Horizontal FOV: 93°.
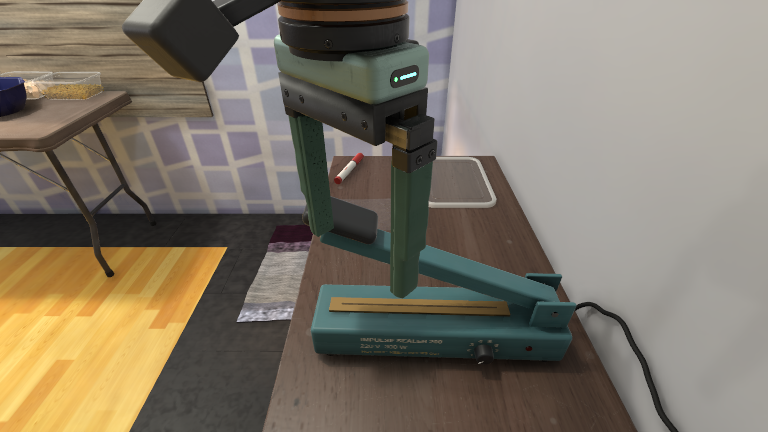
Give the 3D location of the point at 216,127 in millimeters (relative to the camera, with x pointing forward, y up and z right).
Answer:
(1794, 437, -827)

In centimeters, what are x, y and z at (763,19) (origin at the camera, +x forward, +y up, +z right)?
(27.2, 14.7, 28.4)

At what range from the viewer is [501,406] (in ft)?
1.398

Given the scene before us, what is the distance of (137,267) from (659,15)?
81.33 inches

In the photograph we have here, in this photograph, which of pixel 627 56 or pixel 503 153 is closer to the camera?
pixel 627 56

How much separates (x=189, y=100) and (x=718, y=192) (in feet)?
6.244

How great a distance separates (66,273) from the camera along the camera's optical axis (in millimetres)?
1720

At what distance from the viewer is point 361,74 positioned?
158 mm

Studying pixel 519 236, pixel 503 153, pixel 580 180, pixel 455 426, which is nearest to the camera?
pixel 455 426

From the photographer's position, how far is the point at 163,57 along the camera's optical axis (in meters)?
0.123

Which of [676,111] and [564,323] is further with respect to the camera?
[564,323]

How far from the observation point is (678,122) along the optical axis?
0.351 metres

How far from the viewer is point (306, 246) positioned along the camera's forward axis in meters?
1.861

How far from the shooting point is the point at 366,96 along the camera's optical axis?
162mm

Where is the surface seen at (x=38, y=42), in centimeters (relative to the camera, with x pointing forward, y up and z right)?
(155.3, 74.2, -147.7)

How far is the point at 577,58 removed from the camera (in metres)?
0.537

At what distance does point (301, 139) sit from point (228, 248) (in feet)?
5.878

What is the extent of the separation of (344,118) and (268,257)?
5.638 ft

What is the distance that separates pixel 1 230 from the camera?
1.988m

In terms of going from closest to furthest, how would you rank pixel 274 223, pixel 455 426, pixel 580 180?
pixel 455 426 → pixel 580 180 → pixel 274 223

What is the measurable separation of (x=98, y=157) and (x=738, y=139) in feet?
7.888

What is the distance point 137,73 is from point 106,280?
37.64 inches

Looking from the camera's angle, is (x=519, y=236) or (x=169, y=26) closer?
(x=169, y=26)
